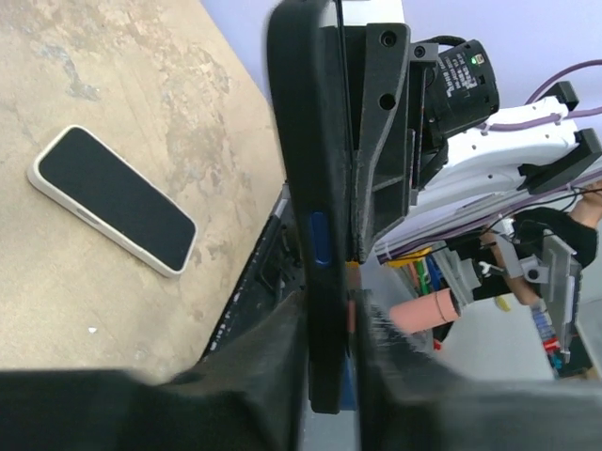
Find the distance between the blue side button and the camera.
10.0 cm
how long is the phone
14.8 cm
Work out how far the phone is from the camera's viewpoint.
33.0 cm
